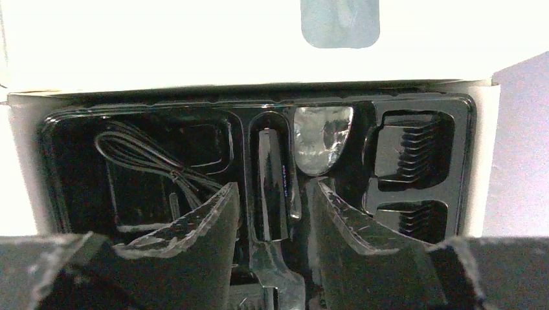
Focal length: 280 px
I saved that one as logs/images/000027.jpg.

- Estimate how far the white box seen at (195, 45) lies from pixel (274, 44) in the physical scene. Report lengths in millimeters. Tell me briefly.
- The distance is about 41 millimeters.
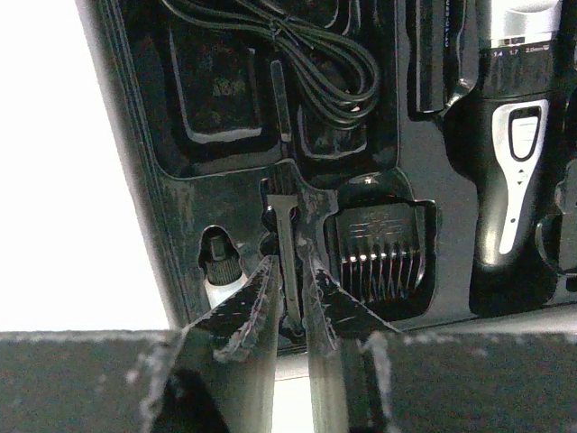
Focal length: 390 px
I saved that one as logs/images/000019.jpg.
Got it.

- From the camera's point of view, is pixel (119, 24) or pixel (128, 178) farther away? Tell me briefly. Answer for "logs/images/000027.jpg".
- Pixel (128, 178), by depth.
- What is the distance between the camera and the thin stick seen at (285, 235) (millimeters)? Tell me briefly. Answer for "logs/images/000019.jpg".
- 172 millimeters from the camera.
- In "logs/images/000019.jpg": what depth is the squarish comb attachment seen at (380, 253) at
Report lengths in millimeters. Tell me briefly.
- Around 188 millimeters.
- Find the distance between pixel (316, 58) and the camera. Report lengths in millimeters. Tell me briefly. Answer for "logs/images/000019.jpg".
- About 170 millimeters.
